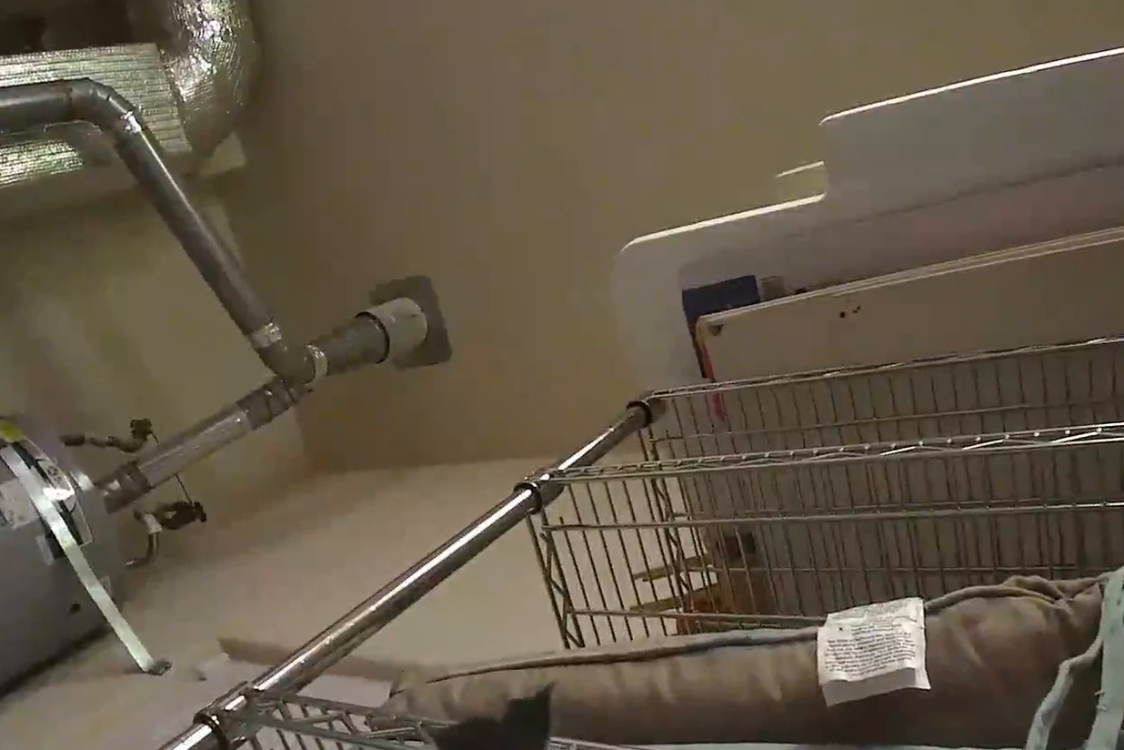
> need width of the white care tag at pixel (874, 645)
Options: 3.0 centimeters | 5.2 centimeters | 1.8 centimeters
5.2 centimeters
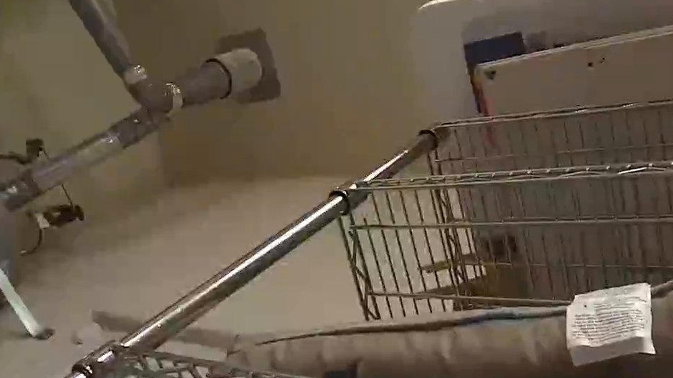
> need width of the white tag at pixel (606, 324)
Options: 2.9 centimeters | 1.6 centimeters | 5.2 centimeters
5.2 centimeters
